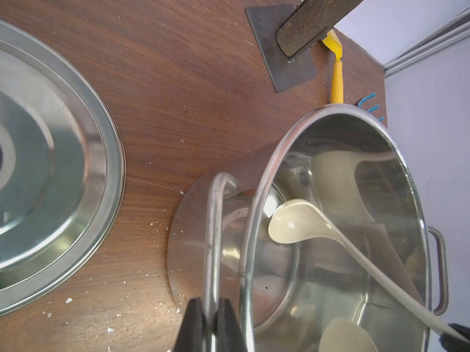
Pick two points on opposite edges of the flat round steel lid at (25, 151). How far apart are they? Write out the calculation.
Physical size ≈ 25.4 cm
Edge pixels: (25, 32), (25, 304)
Size in pixels = 304 - 32 = 272 px
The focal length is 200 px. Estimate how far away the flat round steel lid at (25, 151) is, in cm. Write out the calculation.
Distance = focal length × physical size / size in pixels = 200 × 25.4 / 272 = 18.7 cm
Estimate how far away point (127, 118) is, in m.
0.252
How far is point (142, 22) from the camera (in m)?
0.281
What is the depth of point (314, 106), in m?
0.452
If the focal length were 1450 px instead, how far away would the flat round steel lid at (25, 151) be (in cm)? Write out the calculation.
Distance = focal length × physical size / size in pixels = 1450 × 25.4 / 272 = 135.4 cm
